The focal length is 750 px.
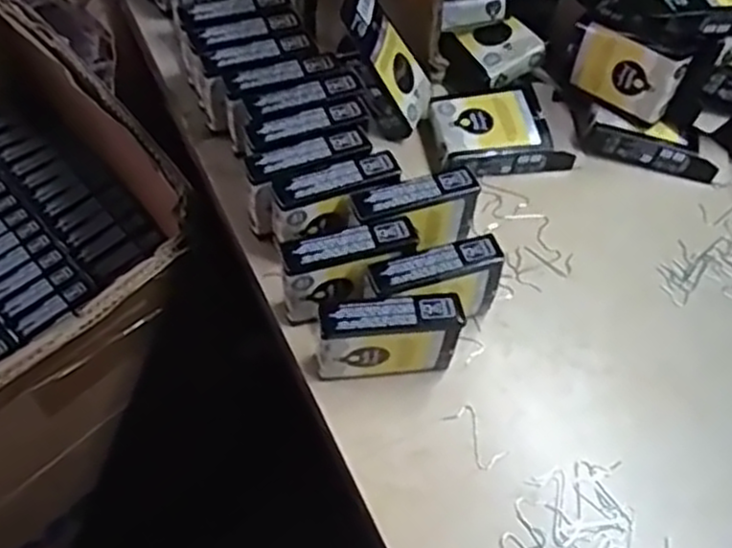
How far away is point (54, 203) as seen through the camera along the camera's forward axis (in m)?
0.672

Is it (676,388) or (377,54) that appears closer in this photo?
(676,388)

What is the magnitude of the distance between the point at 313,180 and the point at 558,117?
0.644 ft

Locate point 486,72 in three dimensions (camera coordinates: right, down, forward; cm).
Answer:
(8.2, -13.7, 51.1)

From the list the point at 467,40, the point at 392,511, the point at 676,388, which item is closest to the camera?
the point at 392,511

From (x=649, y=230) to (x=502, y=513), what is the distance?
0.691 feet

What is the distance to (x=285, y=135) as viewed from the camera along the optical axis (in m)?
0.432

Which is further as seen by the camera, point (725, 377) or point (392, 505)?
point (725, 377)

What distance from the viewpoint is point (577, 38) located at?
49.2cm

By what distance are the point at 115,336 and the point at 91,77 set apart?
8.68 inches

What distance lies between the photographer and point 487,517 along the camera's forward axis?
0.379m

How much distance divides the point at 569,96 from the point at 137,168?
17.16 inches

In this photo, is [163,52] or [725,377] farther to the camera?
[163,52]

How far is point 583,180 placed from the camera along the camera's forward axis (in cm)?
50.0

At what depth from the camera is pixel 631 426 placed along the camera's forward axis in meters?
0.409

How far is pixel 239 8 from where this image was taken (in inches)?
19.07

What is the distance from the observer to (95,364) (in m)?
0.524

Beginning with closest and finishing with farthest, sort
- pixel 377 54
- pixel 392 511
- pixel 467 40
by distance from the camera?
1. pixel 392 511
2. pixel 377 54
3. pixel 467 40

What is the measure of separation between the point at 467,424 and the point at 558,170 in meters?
0.192

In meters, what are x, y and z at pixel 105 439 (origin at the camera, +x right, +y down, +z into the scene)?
(-0.214, 0.136, 0.618)

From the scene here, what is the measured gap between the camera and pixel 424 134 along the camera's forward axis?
51.6 centimetres

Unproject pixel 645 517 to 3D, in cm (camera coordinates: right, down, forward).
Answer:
(14.3, 12.4, 38.4)

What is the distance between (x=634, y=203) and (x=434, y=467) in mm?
225
